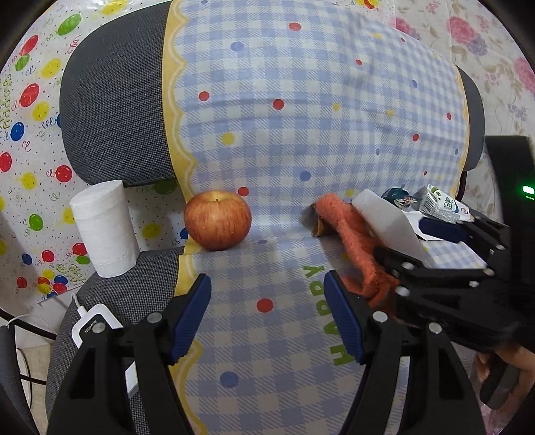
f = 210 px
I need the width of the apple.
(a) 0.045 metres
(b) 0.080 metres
b
